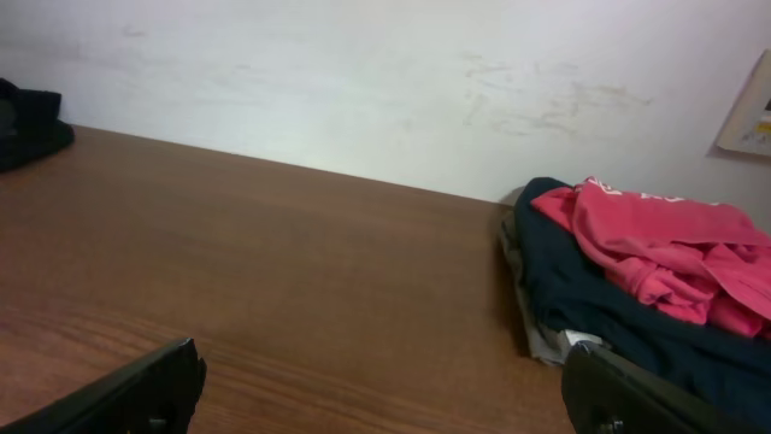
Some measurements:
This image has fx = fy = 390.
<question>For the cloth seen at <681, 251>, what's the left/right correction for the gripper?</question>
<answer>right 25.4 centimeters</answer>
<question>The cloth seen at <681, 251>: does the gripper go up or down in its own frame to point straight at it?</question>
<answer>down</answer>
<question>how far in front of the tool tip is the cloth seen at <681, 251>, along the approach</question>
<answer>about 21.8 centimeters</answer>
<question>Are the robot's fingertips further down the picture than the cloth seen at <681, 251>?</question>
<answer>yes</answer>
